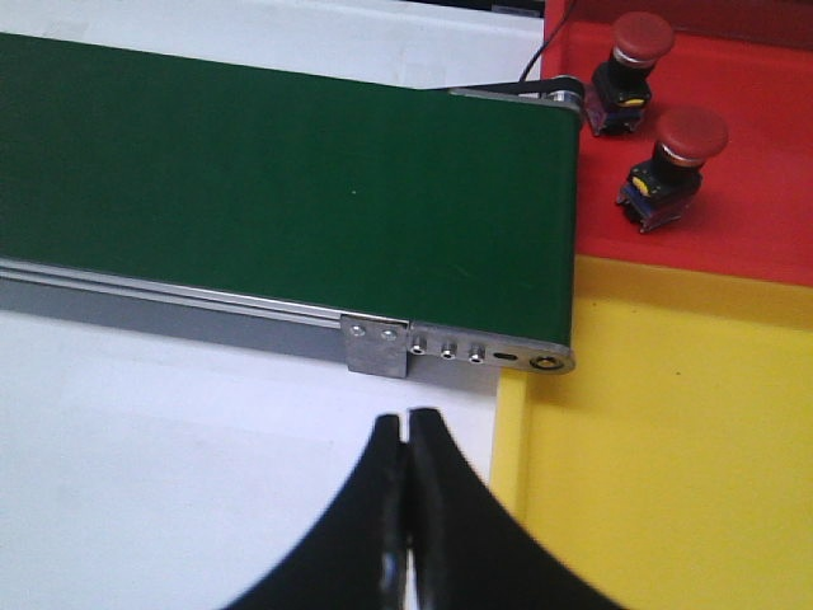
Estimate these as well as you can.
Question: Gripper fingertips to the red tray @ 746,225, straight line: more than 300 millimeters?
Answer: yep

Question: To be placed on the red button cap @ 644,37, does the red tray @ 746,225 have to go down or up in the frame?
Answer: up

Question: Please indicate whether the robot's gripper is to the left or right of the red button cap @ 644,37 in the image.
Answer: left

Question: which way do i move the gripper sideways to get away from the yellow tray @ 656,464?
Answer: left

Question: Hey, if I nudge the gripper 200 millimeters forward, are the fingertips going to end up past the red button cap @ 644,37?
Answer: nope

